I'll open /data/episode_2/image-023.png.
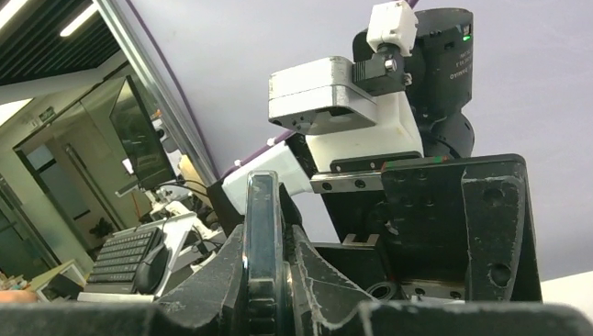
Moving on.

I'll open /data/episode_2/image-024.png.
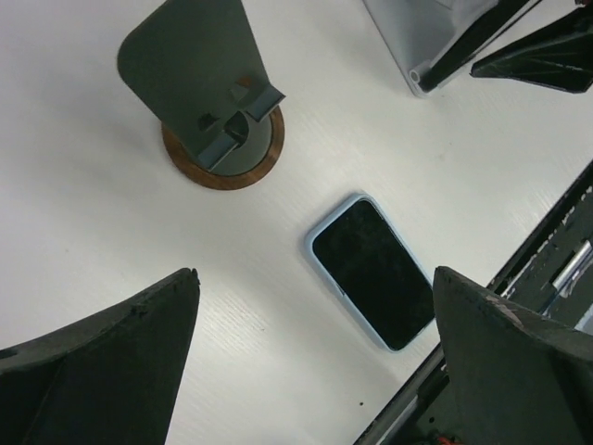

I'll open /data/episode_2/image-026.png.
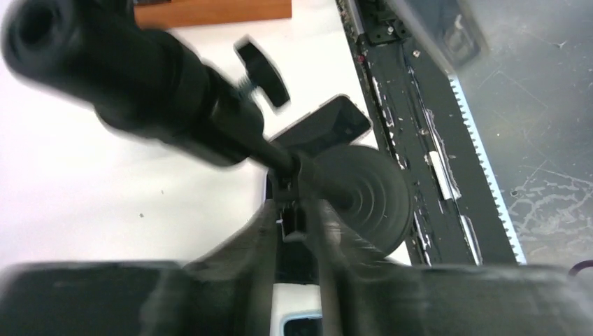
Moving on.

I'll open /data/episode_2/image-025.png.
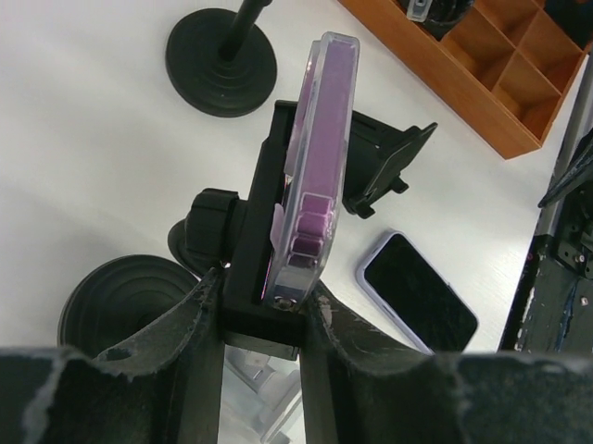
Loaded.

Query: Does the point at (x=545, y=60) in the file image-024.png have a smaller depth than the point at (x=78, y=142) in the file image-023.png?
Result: yep
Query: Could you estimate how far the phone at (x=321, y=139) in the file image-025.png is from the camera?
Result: about 8.9 centimeters
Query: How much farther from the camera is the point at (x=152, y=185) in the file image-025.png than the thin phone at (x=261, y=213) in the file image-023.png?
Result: 23.9 centimeters
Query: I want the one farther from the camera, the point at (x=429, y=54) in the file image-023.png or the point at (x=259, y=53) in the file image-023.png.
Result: the point at (x=259, y=53) in the file image-023.png
